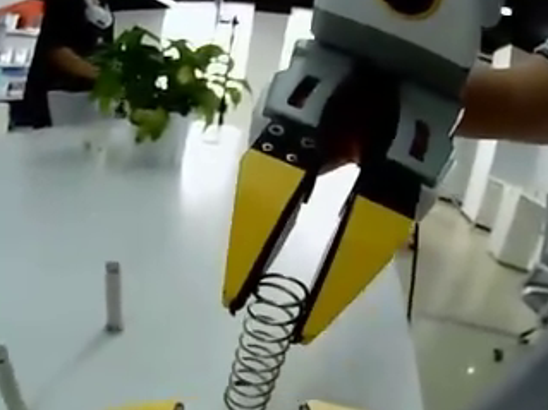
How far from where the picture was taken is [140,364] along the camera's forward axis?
222 mm

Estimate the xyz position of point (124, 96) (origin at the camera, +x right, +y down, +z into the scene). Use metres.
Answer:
(-0.336, -0.254, 0.759)

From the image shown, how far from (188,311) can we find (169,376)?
82 mm

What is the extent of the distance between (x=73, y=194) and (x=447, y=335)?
85.12 inches

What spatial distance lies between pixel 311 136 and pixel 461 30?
0.274 feet

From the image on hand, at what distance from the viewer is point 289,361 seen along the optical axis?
259 millimetres

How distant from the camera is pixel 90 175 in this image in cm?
64.4

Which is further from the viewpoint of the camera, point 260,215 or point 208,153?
point 208,153

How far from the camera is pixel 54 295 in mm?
271

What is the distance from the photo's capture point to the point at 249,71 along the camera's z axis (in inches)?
192.45

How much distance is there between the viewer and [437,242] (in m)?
3.674

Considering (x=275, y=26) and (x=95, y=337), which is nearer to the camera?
(x=95, y=337)

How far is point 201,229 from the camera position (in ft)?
1.596

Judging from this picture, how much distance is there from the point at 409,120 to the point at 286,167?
0.204 ft

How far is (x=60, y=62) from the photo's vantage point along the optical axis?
3.720ft

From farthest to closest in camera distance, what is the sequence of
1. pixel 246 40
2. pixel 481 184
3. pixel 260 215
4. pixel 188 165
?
pixel 246 40, pixel 481 184, pixel 188 165, pixel 260 215

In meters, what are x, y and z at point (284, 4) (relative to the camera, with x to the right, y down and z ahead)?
(0.187, -2.892, 4.668)

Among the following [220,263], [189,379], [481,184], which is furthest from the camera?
[481,184]

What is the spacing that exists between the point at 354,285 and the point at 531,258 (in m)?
4.334

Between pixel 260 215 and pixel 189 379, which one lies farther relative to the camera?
pixel 189 379

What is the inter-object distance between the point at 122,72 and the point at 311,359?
2.451 feet

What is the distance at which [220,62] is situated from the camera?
788 mm

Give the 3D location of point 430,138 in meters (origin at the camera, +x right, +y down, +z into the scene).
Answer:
(0.063, -0.028, 0.135)
